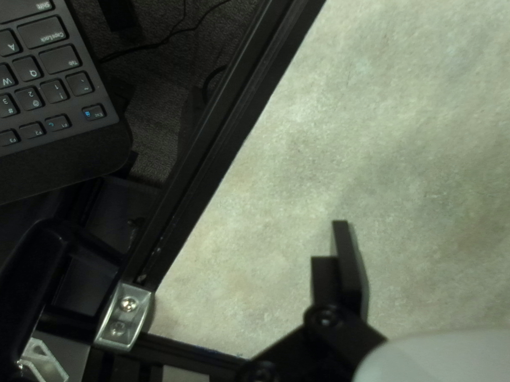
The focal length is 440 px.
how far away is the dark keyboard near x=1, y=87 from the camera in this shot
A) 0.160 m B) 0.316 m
B
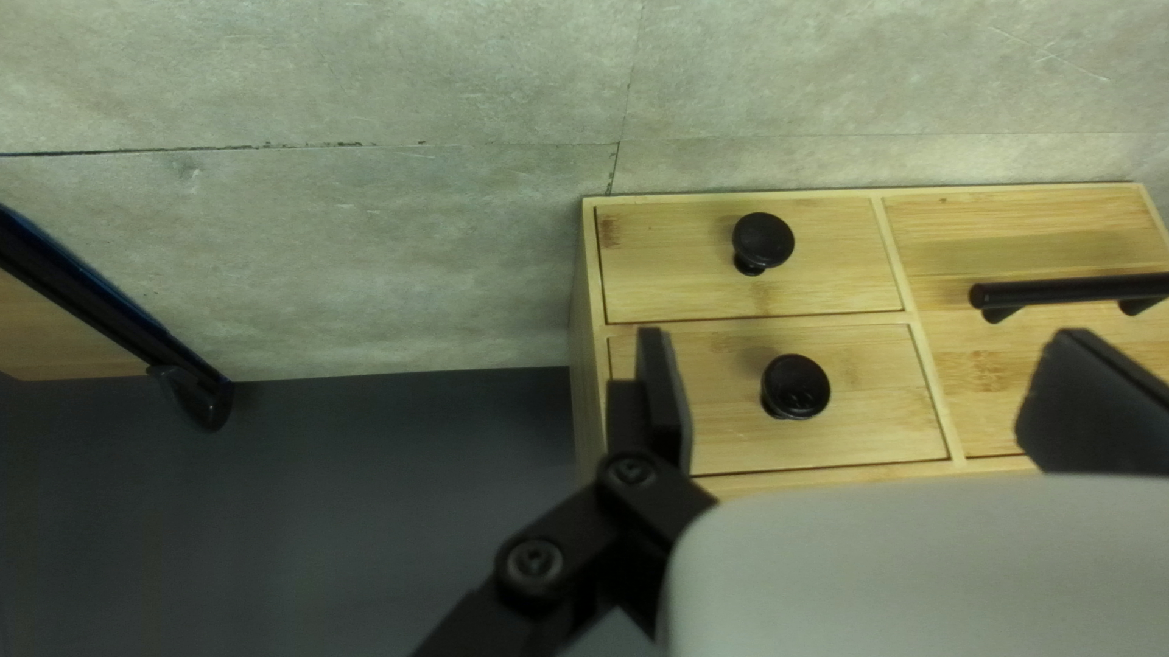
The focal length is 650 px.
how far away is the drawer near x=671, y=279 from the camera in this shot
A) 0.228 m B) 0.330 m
B
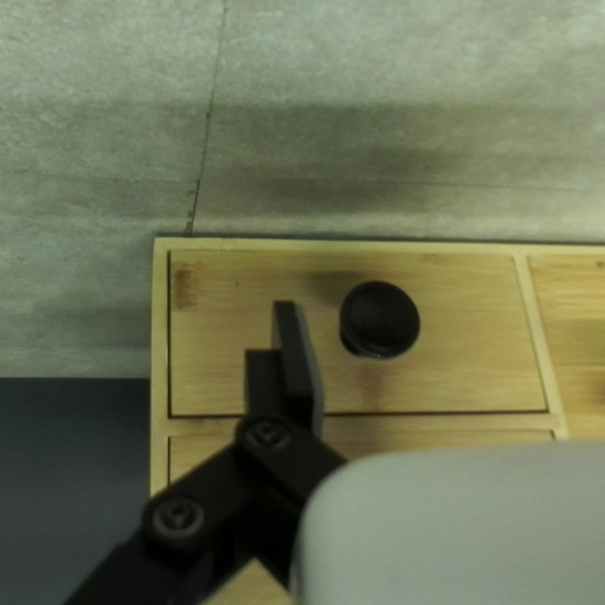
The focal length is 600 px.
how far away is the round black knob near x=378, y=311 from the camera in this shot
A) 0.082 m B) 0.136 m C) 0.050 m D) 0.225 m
D
